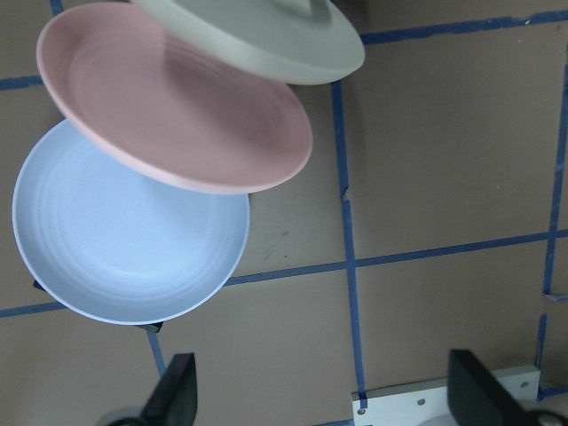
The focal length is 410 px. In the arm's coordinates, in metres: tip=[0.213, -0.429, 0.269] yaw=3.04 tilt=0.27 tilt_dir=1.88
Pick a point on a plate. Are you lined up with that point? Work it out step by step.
Plate: pixel (129, 248)
Where the gripper would land: (267, 176)
Gap right in the image ≈ -0.139 m
Gap up in the image ≈ -0.057 m
Image right, in the arm's axes = (cos(yaw), sin(yaw)) = (cos(3.04), sin(3.04)) = (-0.995, 0.101)
Image up, in the arm's axes = (-sin(yaw), cos(yaw)) = (-0.101, -0.995)
Move = gap right * image right + gap up * image up = -0.139 * (-0.995, 0.101) + (-0.057) * (-0.101, -0.995) = (0.144, 0.043) m
New position = tip + move = (0.213, -0.429) + (0.144, 0.043) = (0.357, -0.386) m
Distance to move = sqrt(0.144^2 + 0.043^2) = 0.150 m
Lined up (within 0.02 m)? 0.150 >= 0.02, so no
